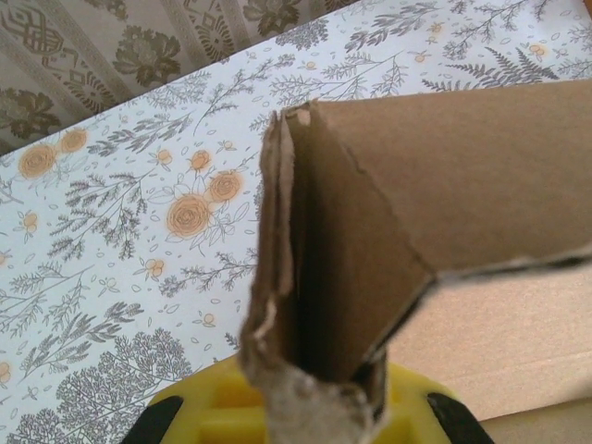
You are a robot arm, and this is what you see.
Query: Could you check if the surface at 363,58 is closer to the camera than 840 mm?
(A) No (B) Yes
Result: B
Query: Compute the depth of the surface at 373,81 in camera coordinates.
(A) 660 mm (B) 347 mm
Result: B
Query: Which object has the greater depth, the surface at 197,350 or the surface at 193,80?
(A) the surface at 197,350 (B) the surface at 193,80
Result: B
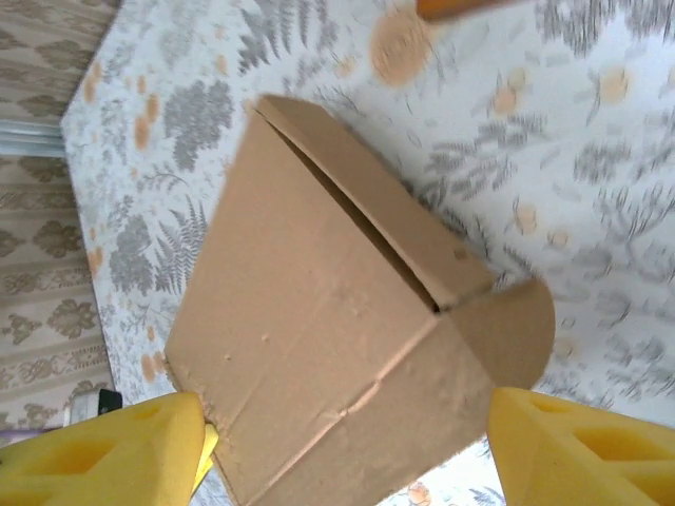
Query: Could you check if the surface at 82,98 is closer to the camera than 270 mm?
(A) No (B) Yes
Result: A
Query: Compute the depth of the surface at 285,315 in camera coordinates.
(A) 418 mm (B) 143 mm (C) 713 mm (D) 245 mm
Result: D
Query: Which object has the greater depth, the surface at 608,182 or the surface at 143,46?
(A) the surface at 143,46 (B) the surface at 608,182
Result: A
